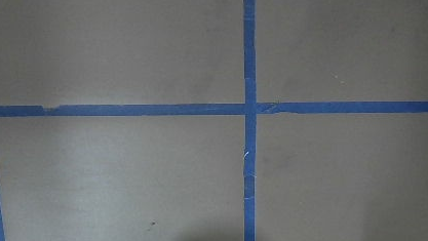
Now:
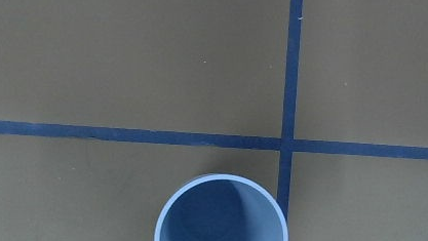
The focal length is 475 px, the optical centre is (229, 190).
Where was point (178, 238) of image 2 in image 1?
out of view
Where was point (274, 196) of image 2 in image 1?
out of view
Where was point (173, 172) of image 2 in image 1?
out of view
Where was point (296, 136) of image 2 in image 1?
out of view
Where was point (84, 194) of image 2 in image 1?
out of view
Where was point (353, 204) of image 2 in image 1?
out of view
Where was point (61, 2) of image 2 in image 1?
out of view
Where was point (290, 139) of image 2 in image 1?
out of view
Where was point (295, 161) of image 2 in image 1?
out of view
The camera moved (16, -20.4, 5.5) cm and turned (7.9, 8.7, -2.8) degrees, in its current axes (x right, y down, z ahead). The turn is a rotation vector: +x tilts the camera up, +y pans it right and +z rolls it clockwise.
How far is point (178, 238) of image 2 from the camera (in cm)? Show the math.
Match in image 1: out of view, so can't triangulate
Depth by eye: about 35.9 cm
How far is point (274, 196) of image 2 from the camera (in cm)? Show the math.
Match in image 1: out of view, so can't triangulate
Depth by eye: about 38.5 cm
